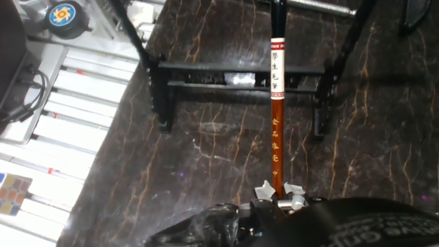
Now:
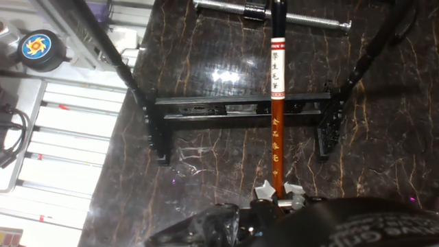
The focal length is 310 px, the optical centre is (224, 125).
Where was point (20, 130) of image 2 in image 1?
[39, 89]
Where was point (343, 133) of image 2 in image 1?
[341, 116]
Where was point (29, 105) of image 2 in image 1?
[50, 68]
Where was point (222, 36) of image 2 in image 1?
[234, 16]
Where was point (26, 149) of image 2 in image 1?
[43, 107]
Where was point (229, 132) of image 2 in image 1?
[230, 106]
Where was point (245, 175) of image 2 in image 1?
[241, 149]
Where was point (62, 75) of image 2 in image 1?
[82, 44]
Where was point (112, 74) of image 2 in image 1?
[127, 45]
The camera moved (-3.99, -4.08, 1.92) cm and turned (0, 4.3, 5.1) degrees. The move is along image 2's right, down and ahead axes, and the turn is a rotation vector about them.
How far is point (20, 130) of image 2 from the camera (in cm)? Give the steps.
In image 1: (39, 89)
Lens distortion: small
With the camera's turn undone = (39, 89) rotated by (0, -4.3, -5.1) degrees = (3, 106)
Shift in y = 106 - 130 = -24 px
Pixels from centre = 106 - 125 = -19 px
Depth = (focal length * move down - pixels from centre * move ahead) / shift = (310 * (-4.08) - (-19) * 1.92) / (-24) = (-1264.8 - (-36.48)) / (-24) = -1228.32 / (-24) = 51.2 cm
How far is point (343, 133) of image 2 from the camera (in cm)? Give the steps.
In image 1: (341, 116)
Lens distortion: small
With the camera's turn undone = (341, 116) rotated by (0, -4.3, -5.1) degrees = (314, 107)
Shift in x = 314 - 343 = -29 px
Pixels from centre = 314 - 224 = 90 px
Depth = (focal length * move right - pixels from centre * move ahead) / shift = (310 * (-3.99) - 90 * 1.92) / (-29) = (-1236.9 - 172.8) / (-29) = -1409.7 / (-29) = 48.6 cm
